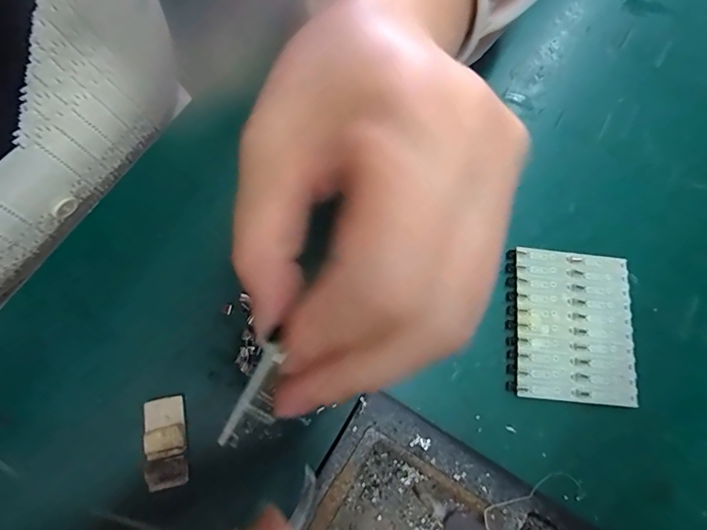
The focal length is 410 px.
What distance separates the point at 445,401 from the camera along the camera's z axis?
21.0 cm

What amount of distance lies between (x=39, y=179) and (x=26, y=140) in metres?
0.02

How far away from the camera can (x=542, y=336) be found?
0.22 m

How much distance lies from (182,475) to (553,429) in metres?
0.18

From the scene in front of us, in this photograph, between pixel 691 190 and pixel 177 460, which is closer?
pixel 177 460

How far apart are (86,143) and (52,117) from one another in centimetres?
2.0

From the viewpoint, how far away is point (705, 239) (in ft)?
0.81

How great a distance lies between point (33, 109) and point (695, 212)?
1.213 ft

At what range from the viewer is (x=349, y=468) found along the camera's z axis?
188 mm

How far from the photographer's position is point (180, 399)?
0.20 metres

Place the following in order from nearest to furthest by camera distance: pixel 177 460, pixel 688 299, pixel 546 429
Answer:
1. pixel 177 460
2. pixel 546 429
3. pixel 688 299

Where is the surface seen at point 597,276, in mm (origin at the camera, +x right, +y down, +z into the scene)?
(136, 7, 228)

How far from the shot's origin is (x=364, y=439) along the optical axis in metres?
0.19

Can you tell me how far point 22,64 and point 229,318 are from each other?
15.0 centimetres

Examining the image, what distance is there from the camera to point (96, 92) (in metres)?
0.22

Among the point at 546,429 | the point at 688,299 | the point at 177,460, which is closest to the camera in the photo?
the point at 177,460

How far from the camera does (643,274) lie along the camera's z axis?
233 mm

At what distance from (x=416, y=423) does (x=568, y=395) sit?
8.3 cm

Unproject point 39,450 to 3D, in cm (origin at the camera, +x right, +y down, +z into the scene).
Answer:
(-15.0, 8.9, 19.5)

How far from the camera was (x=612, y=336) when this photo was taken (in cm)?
22.1

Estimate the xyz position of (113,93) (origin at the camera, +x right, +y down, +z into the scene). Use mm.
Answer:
(-131, -93, 222)
